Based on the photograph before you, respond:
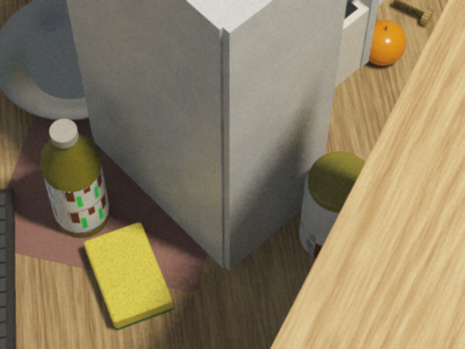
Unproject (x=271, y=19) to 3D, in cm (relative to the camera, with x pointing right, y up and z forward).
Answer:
(3.4, 13.6, 106.6)

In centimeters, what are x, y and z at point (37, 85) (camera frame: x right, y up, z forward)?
(-25.4, 11.6, 157.3)

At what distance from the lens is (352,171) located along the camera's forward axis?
53.28 inches

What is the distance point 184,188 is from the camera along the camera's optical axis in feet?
4.502

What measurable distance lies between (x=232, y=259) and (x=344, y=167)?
18.2cm

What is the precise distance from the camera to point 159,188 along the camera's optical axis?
56.98 inches

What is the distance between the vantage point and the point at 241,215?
135.0cm

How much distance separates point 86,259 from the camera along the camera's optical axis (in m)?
1.457

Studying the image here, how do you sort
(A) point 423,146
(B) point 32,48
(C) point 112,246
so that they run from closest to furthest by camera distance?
(A) point 423,146 < (C) point 112,246 < (B) point 32,48

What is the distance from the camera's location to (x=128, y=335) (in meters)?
1.411

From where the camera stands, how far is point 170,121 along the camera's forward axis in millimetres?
1267

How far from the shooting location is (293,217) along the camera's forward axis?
148.6 cm

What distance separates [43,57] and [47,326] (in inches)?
14.88

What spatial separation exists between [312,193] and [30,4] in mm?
511

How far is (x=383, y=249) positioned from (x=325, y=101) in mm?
515

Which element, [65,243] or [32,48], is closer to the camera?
[65,243]

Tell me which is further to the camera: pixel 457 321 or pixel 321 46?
pixel 321 46
